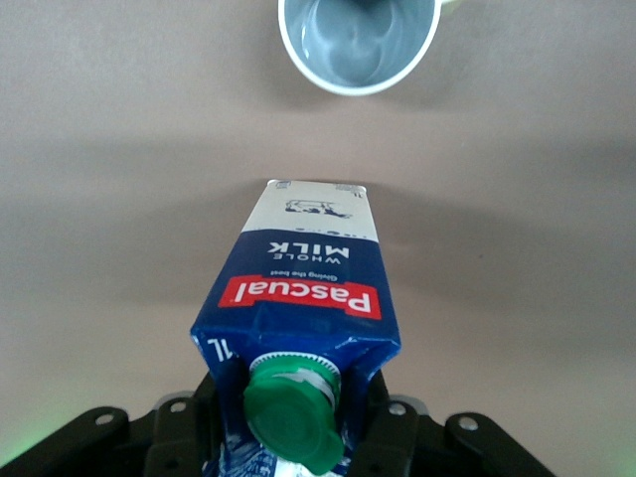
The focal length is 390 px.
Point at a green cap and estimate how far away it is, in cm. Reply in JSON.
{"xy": [292, 393], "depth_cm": 11.8}
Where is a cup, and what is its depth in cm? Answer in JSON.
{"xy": [354, 47], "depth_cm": 28.7}
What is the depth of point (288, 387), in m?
0.118
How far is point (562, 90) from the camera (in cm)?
29.1
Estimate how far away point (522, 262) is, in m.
0.343
